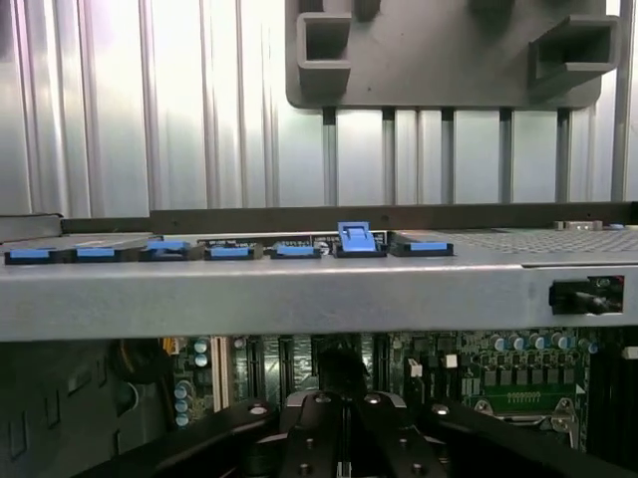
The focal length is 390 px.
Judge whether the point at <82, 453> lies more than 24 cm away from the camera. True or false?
false
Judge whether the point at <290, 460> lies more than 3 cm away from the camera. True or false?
true
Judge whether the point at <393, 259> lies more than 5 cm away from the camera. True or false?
true
